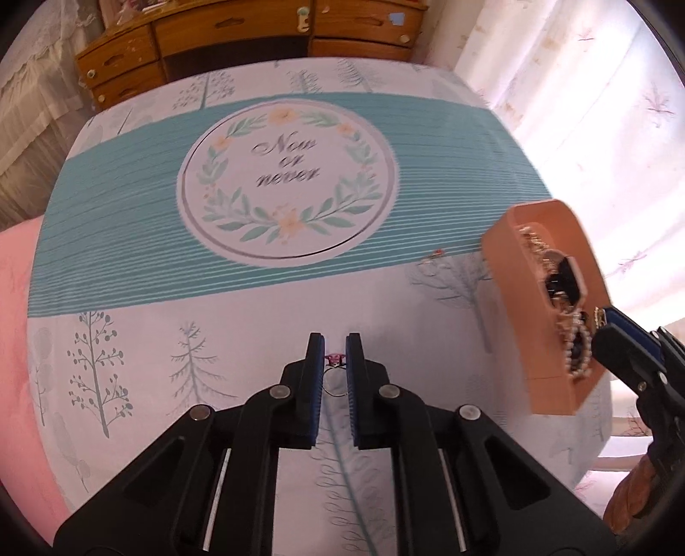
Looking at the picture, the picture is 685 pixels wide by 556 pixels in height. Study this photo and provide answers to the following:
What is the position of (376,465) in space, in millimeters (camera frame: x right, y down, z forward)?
(28, 132, 139)

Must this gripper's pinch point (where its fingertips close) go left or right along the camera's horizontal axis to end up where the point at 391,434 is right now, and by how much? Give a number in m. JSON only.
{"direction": "right", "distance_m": 0.017}

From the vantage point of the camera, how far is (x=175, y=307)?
163 millimetres

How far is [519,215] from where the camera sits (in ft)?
0.65

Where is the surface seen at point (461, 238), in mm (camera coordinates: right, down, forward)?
(110, -26, 210)

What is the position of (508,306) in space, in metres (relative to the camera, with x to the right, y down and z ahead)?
(0.147, 0.032, 0.187)

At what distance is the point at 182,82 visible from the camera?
268 mm

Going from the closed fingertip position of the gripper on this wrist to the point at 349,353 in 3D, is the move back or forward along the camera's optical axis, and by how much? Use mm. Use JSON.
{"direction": "back", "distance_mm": 28}

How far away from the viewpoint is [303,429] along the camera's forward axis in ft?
0.23

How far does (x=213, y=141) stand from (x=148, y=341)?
19.5 centimetres

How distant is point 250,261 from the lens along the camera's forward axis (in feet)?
0.60

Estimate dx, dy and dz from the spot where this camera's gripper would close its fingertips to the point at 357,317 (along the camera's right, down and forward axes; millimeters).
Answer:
(15, -1, 45)

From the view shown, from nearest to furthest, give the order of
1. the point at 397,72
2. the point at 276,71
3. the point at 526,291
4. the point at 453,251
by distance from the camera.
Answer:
1. the point at 526,291
2. the point at 453,251
3. the point at 276,71
4. the point at 397,72

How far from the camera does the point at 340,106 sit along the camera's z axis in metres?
0.26

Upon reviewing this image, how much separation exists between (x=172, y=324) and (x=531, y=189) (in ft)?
1.32

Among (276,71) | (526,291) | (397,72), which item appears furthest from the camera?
(397,72)

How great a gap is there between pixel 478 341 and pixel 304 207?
0.17 meters

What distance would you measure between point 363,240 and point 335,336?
75 millimetres

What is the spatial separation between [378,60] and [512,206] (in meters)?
0.34

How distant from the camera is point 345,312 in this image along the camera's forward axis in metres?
0.18

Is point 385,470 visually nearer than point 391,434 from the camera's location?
No

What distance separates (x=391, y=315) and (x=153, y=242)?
19.7 cm

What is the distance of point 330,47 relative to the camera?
2.034 ft

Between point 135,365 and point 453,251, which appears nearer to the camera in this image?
point 135,365

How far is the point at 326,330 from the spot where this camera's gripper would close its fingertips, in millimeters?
41

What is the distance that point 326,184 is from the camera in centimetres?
21.4
